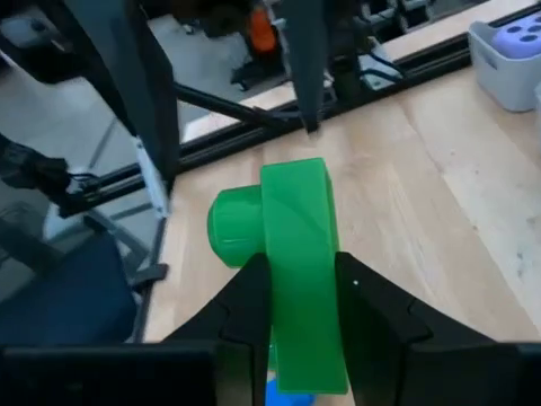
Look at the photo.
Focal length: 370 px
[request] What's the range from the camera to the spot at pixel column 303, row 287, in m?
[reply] 0.095 metres
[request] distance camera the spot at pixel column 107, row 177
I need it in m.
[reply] 0.758 metres
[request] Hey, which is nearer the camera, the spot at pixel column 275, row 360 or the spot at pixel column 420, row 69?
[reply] The spot at pixel column 275, row 360
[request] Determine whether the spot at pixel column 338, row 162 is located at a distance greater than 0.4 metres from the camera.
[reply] Yes
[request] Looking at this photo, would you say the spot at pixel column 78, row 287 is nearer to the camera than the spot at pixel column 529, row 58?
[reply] No
